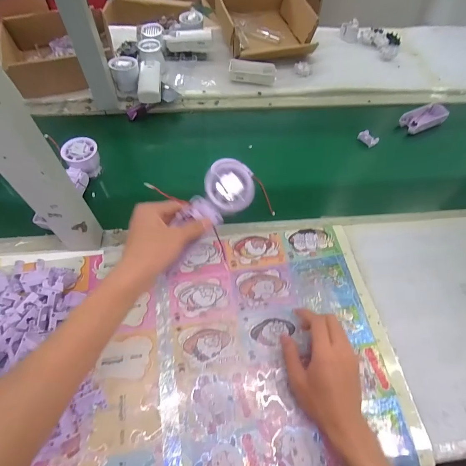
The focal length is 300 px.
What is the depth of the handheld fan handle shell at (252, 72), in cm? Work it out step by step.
Edges: (228, 69), (276, 75)
Actual size ≈ 11.1 cm
Size in the image = √((276 − 228)² + (75 − 69)²) = 48 px
Depth = focal length × actual size / size in the image = 300 × 11.1 / 48 = 69.4 cm
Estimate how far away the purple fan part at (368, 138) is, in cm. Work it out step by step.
Edges: (359, 132), (376, 144)
Actual size ≈ 4.4 cm
Size in the image = √((376 − 359)² + (144 − 132)²) = 21 px
Depth = focal length × actual size / size in the image = 300 × 4.4 / 21 = 62.9 cm
